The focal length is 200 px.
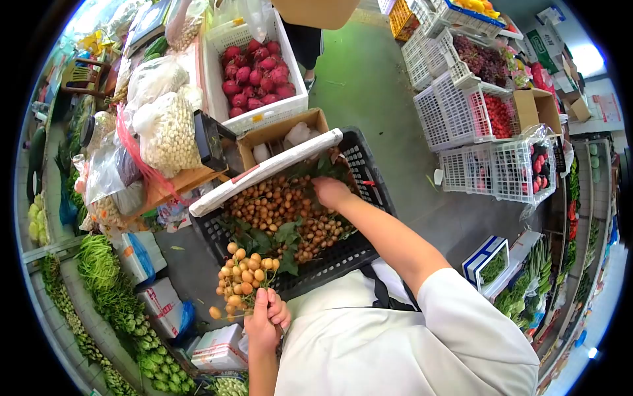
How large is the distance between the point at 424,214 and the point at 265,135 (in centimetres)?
139.0

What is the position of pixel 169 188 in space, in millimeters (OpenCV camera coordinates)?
(-501, -33, 520)

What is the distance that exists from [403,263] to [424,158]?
1362 mm

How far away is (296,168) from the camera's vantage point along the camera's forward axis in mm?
668

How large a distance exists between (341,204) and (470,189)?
1.156 metres

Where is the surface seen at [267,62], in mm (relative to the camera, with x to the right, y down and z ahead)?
(-271, -662, 790)

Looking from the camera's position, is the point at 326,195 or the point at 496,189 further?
the point at 496,189

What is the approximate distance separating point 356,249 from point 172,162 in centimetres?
56.8

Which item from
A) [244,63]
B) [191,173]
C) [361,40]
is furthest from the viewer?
[361,40]

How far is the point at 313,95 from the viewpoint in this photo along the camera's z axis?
132.6 cm

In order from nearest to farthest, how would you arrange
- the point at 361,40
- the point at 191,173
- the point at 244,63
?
1. the point at 191,173
2. the point at 244,63
3. the point at 361,40

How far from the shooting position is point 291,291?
513 mm

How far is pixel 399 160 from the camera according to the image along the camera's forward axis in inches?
58.35

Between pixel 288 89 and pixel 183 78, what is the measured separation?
1.599ft

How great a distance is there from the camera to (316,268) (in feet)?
1.905

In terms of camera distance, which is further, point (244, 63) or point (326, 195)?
point (244, 63)

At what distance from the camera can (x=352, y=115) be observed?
4.475ft

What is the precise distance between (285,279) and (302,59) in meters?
1.107

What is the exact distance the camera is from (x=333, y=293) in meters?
0.403

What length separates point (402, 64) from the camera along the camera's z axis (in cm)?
139.2

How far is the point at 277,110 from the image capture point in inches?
26.76

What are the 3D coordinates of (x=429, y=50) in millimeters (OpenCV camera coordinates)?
(776, -1090, 1036)
